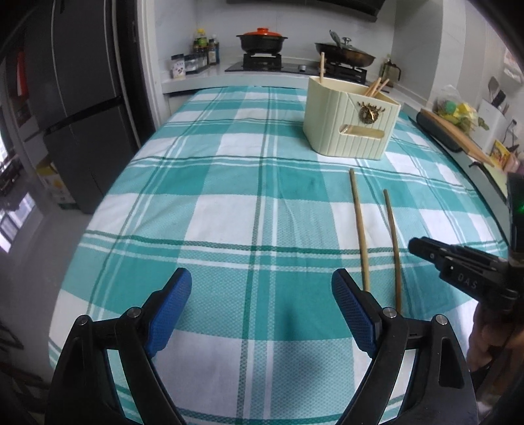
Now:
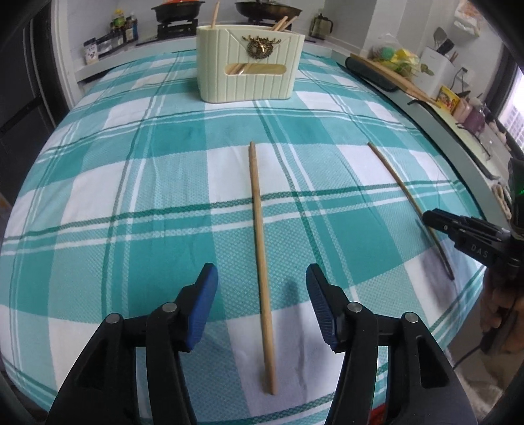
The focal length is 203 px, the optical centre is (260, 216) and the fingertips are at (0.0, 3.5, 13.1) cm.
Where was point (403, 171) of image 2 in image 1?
[462, 233]
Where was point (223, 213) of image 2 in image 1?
[349, 259]
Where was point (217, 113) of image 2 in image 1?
[331, 167]
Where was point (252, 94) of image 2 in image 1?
[355, 153]
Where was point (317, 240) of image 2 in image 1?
[408, 286]
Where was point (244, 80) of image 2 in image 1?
[352, 140]
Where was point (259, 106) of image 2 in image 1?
[361, 165]
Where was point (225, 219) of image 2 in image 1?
[351, 263]
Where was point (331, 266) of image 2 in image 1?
[415, 308]
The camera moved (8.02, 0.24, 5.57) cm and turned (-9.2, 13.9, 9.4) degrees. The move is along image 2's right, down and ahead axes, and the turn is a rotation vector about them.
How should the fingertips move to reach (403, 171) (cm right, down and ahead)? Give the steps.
Same point in image 1: (462, 233)
Lens distortion: too large to triangulate
Depth by eye: about 24.0 cm
Right of the camera: about 21.2 cm
Down from the camera: about -6.7 cm
Offset = (right, down, depth) - fingertips = (21.2, -6.7, 24.0) - (0.0, 3.5, 13.1) = (21.2, -10.2, 10.9) cm
Between the fingers? no
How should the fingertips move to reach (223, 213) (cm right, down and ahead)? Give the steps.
Same point in image 1: (349, 259)
Lens distortion: too large to triangulate
Depth by eye: about 16.6 cm
Right of the camera = (x - centre x) * depth / focal length = (223 - 260) * 16.6 / 203 = -3.0 cm
Down from the camera = (y - centre y) * depth / focal length = (213 - 216) * 16.6 / 203 = -0.2 cm
Offset = (right, down, depth) - fingertips = (-3.0, -0.2, 16.6) - (0.0, 3.5, 13.1) = (-3.0, -3.7, 3.5) cm
Between the fingers? no
